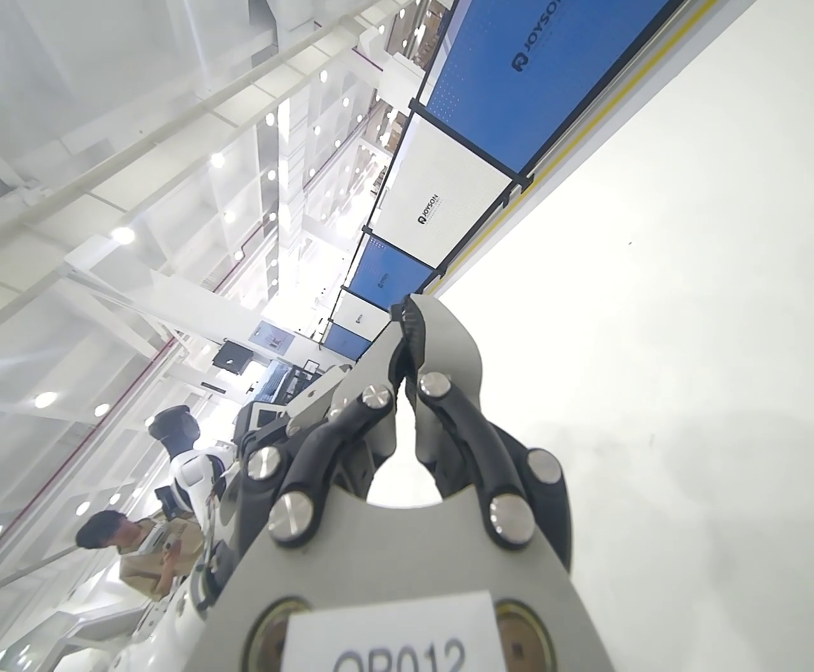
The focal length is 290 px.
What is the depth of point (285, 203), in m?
5.91
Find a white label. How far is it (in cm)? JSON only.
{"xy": [450, 633], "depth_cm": 4.4}
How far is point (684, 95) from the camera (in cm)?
28.6
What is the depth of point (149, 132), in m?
3.67
